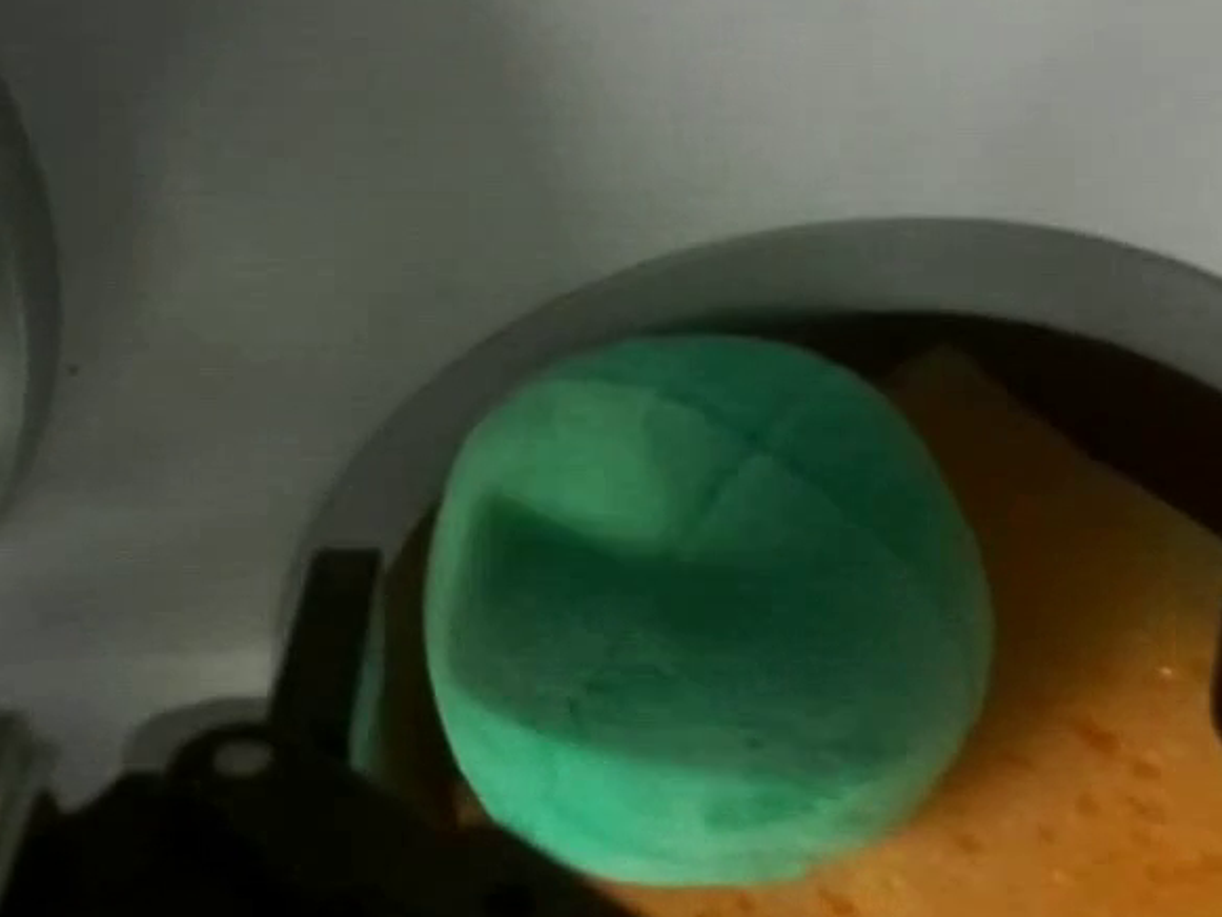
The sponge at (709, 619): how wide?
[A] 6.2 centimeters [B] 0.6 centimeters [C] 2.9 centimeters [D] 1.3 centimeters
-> A
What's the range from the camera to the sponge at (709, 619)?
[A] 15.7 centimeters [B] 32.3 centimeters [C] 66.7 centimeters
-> A
